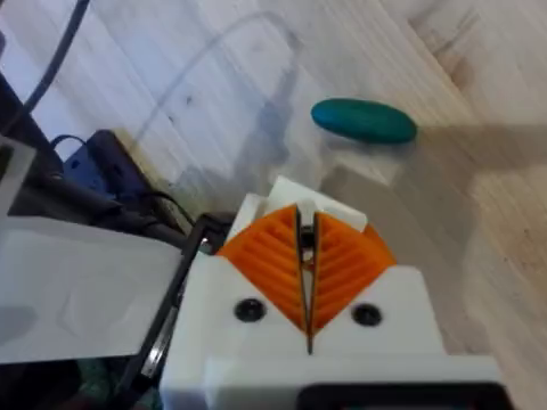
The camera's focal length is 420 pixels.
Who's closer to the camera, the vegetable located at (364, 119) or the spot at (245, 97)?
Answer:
the vegetable located at (364, 119)
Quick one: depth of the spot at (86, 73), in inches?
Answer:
17.4 inches
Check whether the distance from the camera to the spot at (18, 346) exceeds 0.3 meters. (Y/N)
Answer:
N
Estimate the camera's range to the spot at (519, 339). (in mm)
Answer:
350 millimeters
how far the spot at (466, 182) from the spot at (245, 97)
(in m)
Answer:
0.214 meters
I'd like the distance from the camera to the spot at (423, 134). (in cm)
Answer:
35.2 centimeters
